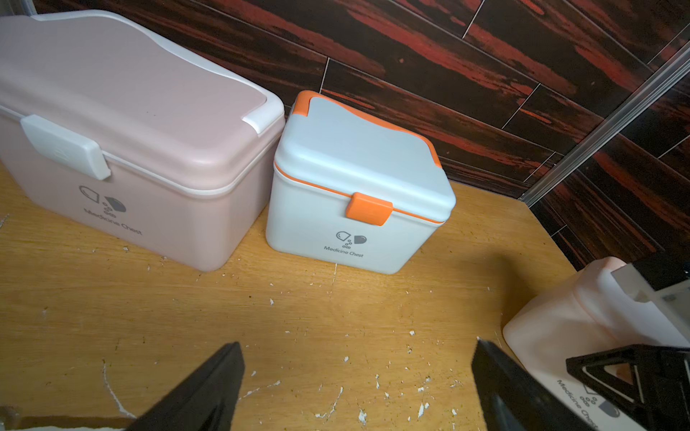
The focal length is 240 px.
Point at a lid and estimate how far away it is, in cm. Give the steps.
Position in the image: (343, 151)
Edges: (283, 134), (454, 205)
Size in the image = √((454 − 283)² + (205 − 134)²) = 185 px
Actual size ≈ 20.2 cm
Depth = focal length × actual size / size in the image = 240 × 20.2 / 185 = 26.2 cm
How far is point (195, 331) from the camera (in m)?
0.242
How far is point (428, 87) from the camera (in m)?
0.512
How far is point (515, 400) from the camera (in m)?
0.080
